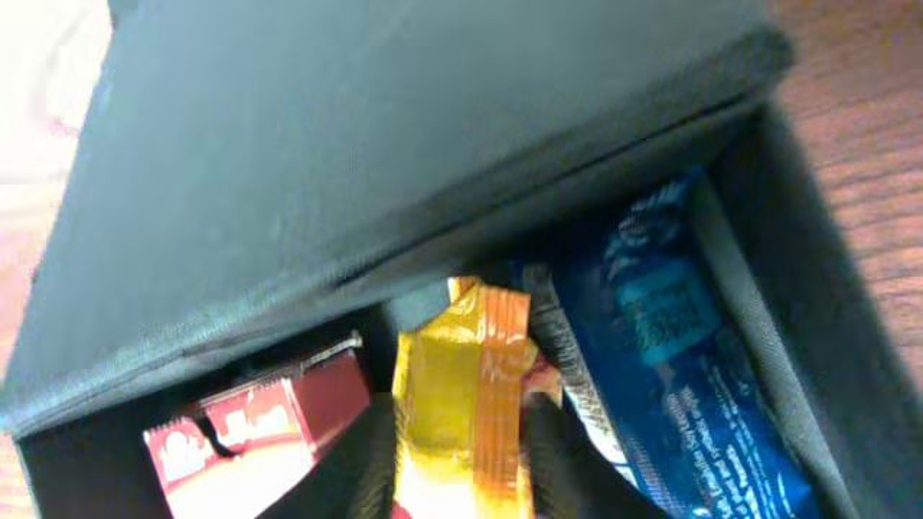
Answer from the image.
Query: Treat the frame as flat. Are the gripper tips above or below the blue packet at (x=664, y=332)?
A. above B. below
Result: B.
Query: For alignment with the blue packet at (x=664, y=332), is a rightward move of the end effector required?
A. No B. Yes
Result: B.
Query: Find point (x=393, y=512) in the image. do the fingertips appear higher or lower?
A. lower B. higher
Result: B.
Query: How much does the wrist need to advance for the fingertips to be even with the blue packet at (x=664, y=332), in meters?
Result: 0.011 m.
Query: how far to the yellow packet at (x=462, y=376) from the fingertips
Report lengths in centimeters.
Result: 1.2 cm.
